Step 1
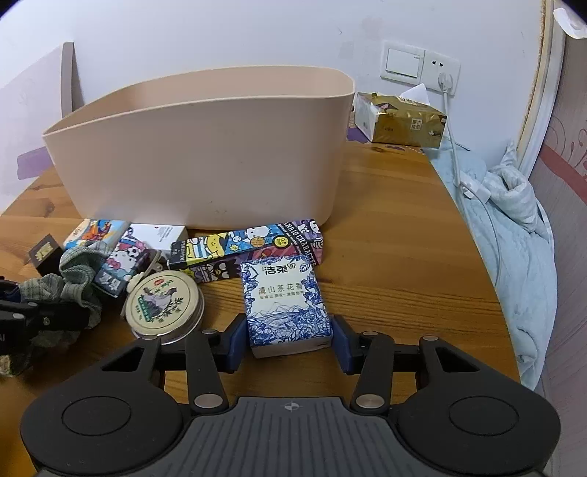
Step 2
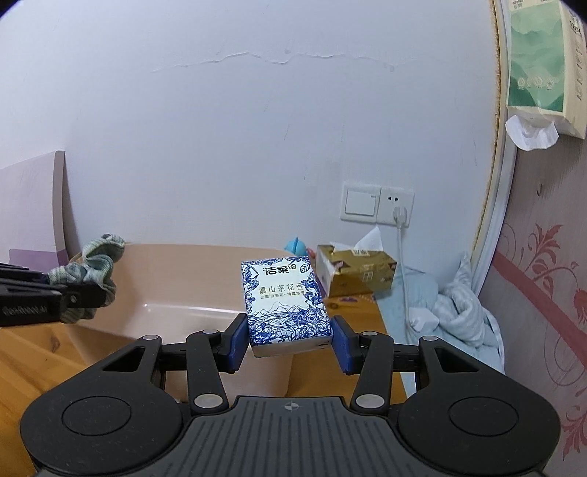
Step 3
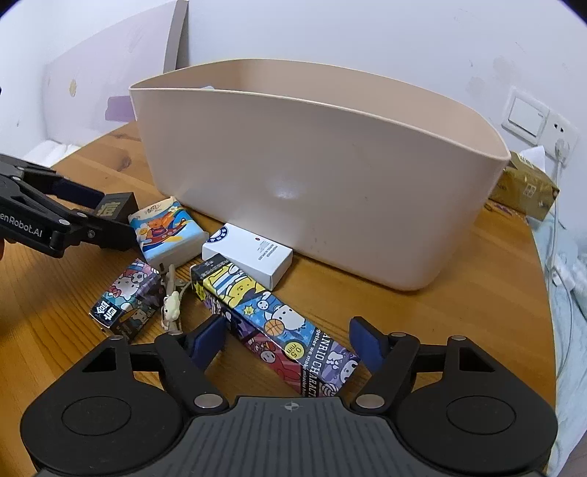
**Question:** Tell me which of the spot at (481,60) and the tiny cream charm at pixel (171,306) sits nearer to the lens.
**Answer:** The tiny cream charm at pixel (171,306).

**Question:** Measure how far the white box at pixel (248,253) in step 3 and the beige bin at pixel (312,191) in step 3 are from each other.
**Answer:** 0.064 m.

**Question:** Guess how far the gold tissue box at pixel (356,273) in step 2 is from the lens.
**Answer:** 0.473 m.

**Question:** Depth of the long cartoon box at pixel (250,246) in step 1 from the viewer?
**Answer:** 0.188 m.

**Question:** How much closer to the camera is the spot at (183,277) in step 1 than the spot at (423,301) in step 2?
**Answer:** 0.375 m.

